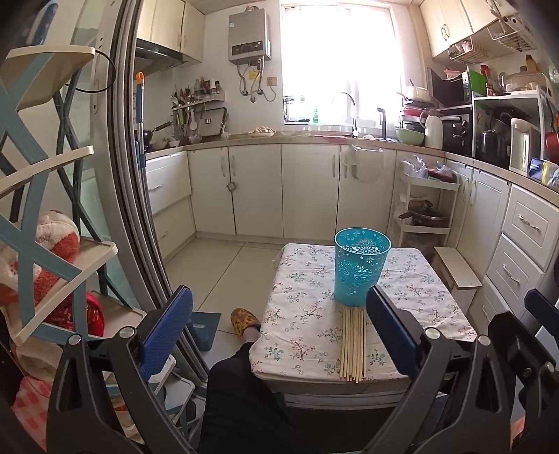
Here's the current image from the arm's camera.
**Check: the surface at (265, 72) nearer than 100 inches to camera?
a) Yes b) No**
a) Yes

**What depth does the camera see the surface at (358, 359) at?
a) 18.3 inches b) 25.8 inches c) 36.3 inches d) 13.0 inches**
d) 13.0 inches

**How far from the camera would you say the surface at (404, 149) is?
a) 44.2 inches b) 66.9 inches**
a) 44.2 inches

**Tell me the distance between the camera and the surface at (429, 146).
a) 87.1 inches b) 44.0 inches c) 172.2 inches**
b) 44.0 inches

